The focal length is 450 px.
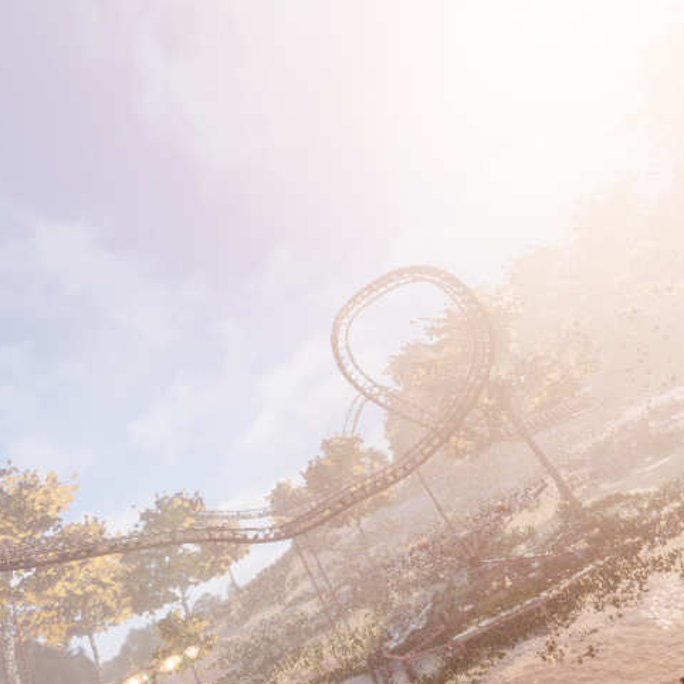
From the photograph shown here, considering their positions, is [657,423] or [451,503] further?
[451,503]

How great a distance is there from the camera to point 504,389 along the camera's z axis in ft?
128

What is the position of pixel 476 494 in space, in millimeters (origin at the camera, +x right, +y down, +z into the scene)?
(17621, 20670, 60242)

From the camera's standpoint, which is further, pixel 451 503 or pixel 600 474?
pixel 451 503

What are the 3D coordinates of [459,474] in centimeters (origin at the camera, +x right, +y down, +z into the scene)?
(1907, 2240, 7496)

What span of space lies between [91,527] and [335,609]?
3956cm

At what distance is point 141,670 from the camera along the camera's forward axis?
2450cm

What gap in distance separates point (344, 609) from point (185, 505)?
98.4ft

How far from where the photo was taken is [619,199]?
6669 cm

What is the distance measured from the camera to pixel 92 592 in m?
54.4

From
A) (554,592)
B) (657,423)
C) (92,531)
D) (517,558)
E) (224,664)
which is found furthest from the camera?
(92,531)

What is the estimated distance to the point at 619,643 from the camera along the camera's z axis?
11.5m

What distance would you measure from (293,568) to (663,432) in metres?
53.5

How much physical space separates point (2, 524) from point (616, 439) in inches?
2757

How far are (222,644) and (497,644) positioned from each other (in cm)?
4854

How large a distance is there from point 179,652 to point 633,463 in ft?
143

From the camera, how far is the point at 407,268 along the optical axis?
37.6 m

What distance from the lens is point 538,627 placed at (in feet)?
50.5

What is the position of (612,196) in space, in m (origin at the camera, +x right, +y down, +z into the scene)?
(35.14, -18.52, 64.99)

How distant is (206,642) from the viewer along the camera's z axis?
3811cm

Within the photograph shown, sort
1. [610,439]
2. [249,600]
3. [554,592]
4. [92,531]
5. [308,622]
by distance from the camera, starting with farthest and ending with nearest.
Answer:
[249,600], [92,531], [610,439], [308,622], [554,592]

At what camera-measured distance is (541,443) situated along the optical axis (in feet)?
234
